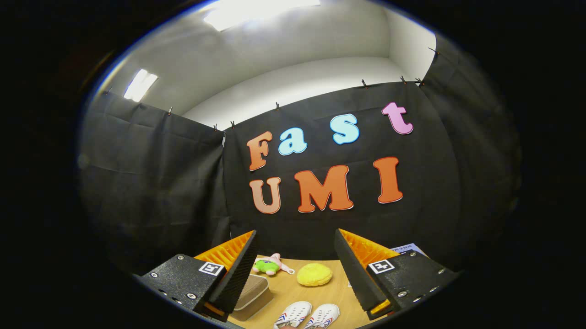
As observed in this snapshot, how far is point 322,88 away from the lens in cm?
179.9

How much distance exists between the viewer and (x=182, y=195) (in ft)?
2.983

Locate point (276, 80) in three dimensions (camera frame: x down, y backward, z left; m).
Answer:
(-1.766, -2.117, 0.350)

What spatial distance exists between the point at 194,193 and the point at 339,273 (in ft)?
4.024

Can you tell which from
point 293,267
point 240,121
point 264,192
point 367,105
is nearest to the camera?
point 293,267

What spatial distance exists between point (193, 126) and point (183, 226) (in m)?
1.132

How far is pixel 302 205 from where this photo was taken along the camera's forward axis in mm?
1011

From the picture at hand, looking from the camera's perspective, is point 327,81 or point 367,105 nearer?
point 367,105

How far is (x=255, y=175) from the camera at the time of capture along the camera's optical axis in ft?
4.160

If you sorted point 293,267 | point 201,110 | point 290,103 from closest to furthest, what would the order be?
1. point 293,267
2. point 290,103
3. point 201,110

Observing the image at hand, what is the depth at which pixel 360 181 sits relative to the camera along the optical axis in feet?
2.877

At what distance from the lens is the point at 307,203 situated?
100.0 cm

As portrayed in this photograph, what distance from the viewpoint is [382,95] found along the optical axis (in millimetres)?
889

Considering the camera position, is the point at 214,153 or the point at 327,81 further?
the point at 327,81

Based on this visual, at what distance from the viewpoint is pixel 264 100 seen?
2.063 meters

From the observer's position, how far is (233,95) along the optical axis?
235.9 centimetres

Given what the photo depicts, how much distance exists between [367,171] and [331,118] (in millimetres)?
533

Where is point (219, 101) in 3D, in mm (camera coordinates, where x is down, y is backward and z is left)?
(-1615, -2467, 1575)

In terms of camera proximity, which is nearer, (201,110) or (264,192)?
(264,192)

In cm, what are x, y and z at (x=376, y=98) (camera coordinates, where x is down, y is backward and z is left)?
(-63.1, -90.9, -60.8)

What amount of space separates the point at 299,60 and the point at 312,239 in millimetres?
3003

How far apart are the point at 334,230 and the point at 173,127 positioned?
5.478ft

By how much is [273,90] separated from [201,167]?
1772 millimetres
